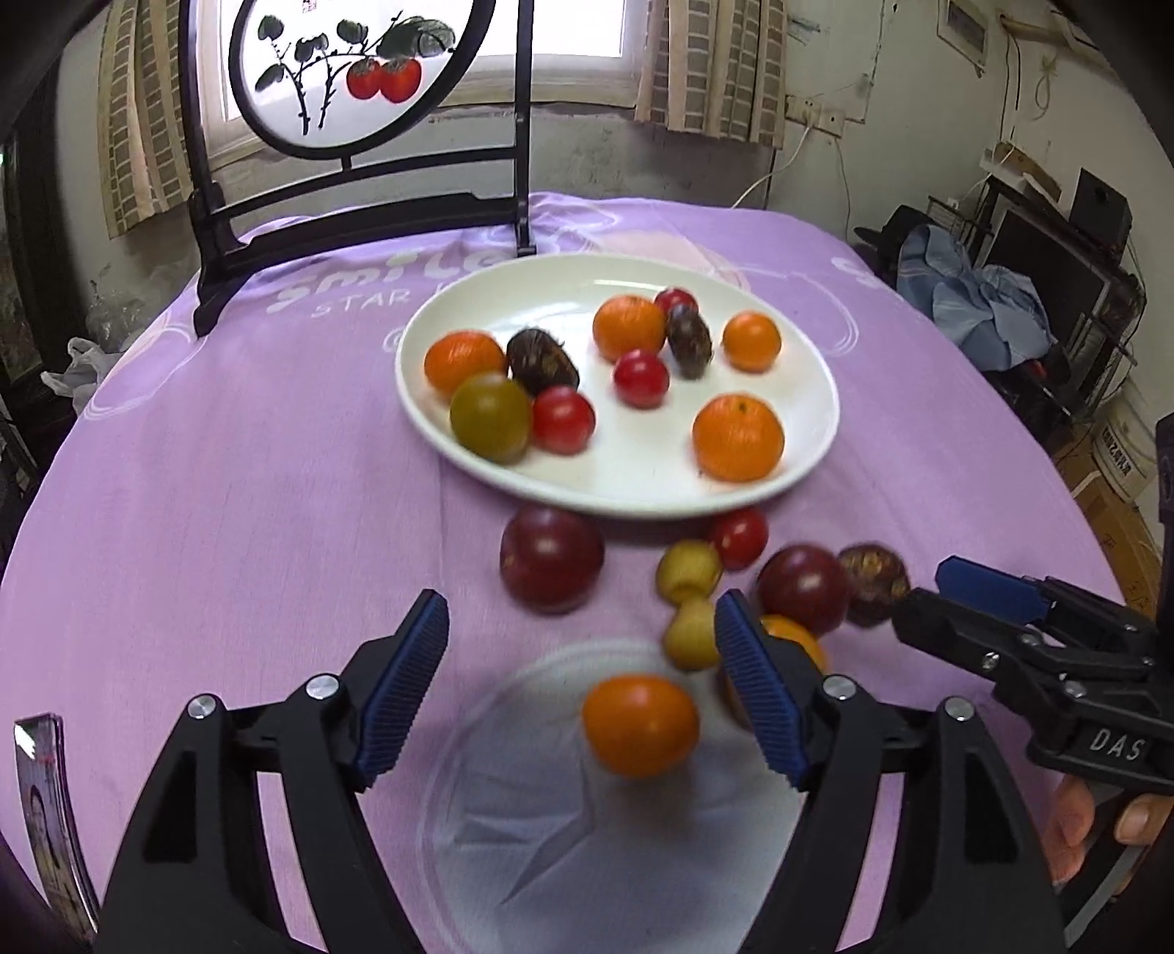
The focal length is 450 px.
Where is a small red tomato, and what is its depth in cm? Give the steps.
Location: (564, 415)
Opposite edges: (563, 454), (565, 386)
Size in pixels = sqrt((565 - 563)^2 + (454 - 386)^2) = 68 px
Actual size: about 3.2 cm
Distance from the camera = focal length * actual size / size in pixels = 450 * 3.2 / 68 = 21.2 cm
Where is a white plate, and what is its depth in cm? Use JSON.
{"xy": [637, 468], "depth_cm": 21.7}
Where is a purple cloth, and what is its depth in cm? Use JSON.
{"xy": [242, 511], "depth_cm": 19.1}
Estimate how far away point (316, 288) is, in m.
0.346
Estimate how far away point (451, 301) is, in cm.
27.6
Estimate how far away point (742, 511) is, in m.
0.183
